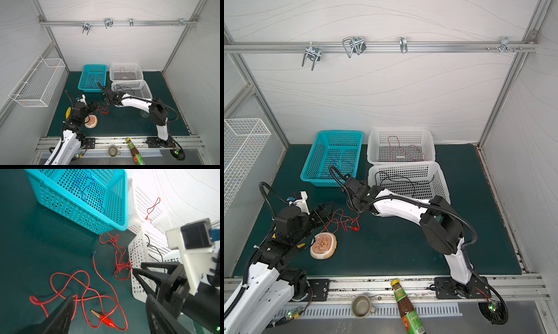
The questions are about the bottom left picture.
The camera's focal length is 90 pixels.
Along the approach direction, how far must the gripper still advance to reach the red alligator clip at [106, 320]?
2.6 inches
